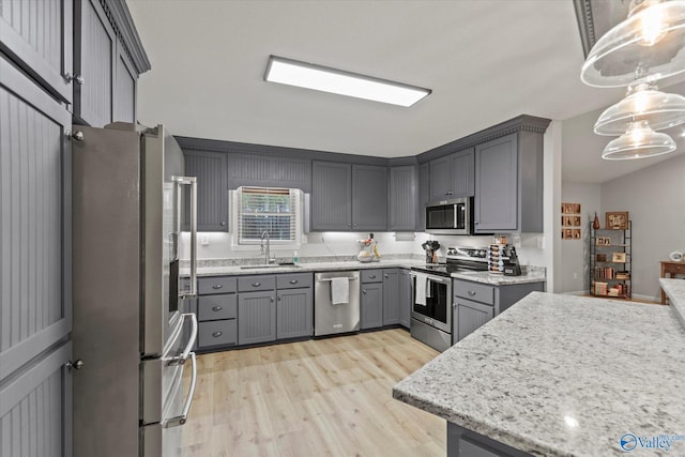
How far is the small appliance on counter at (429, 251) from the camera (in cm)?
454.3
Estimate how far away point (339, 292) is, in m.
4.004
